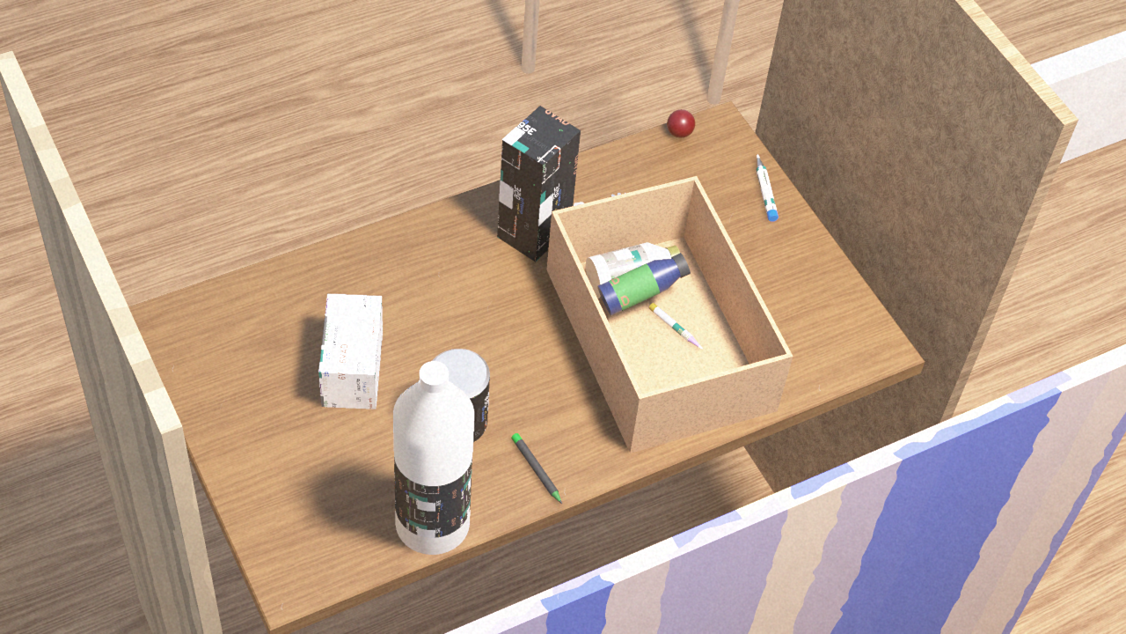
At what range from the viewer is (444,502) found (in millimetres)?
2035

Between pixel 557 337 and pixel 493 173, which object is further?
pixel 493 173

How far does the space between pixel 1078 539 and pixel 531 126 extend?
4.496ft

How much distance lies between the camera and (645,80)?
3.664 meters

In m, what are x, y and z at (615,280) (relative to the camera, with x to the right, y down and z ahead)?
(0.067, -0.046, 2.302)

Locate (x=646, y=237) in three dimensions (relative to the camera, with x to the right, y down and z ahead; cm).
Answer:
(11.0, -10.6, 240.2)

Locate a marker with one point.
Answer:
[766, 190]

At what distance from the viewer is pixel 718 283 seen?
7.714ft

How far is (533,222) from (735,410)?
1.181 feet

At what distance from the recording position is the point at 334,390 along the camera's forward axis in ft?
7.249

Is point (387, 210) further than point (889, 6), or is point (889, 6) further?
point (387, 210)

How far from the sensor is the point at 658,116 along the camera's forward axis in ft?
11.835

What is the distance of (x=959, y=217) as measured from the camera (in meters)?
2.270

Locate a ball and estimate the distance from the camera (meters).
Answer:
(681, 123), 2.513 meters

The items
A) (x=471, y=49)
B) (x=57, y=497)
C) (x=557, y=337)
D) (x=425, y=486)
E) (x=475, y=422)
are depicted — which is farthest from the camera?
(x=471, y=49)

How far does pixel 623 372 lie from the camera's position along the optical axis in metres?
2.168

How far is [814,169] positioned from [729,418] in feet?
1.617

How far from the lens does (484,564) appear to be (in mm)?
2984

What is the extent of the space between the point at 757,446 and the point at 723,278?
2.707 feet
